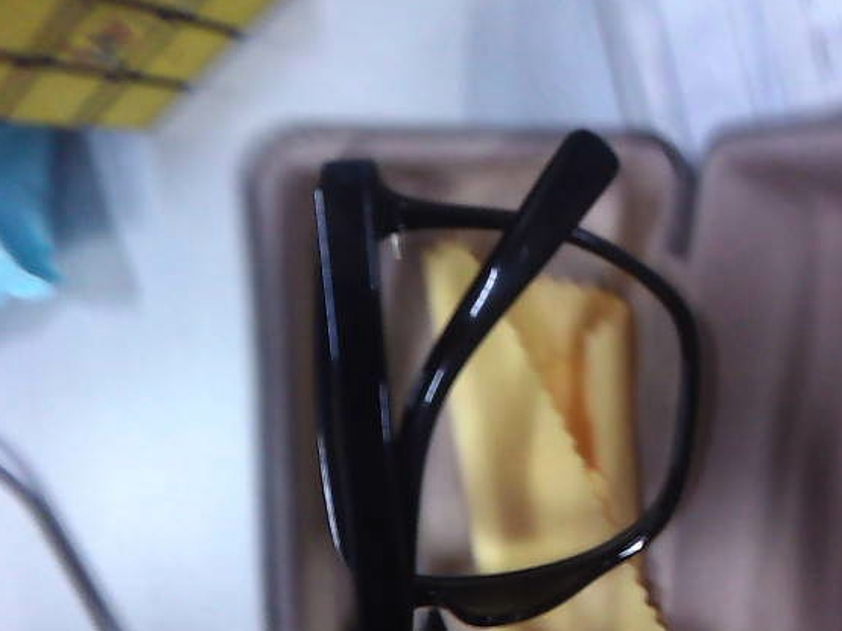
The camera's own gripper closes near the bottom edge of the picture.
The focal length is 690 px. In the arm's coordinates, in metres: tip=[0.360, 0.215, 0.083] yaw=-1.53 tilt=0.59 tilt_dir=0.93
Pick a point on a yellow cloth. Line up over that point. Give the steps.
Yellow cloth: pixel (540, 440)
Where the gripper would land: (452, 568)
Gap right in the picture: about 0.011 m
Gap up in the picture: about 0.021 m
Picture right, in the arm's axes = (cos(yaw), sin(yaw)) = (cos(-1.53), sin(-1.53)) = (0.041, -0.999)
Picture up, in the arm's axes = (-sin(yaw), cos(yaw)) = (0.999, 0.041)
Move = gap right * picture right + gap up * picture up = 0.011 * (0.041, -0.999) + 0.021 * (0.999, 0.041) = (0.021, -0.010) m
New position = tip + move = (0.360, 0.215) + (0.021, -0.010) = (0.381, 0.205) m
Length of the move = sqrt(0.021^2 + (-0.010)^2) = 0.023 m
Lined up before the move (within 0.02 m)? 0.023 >= 0.02, so no
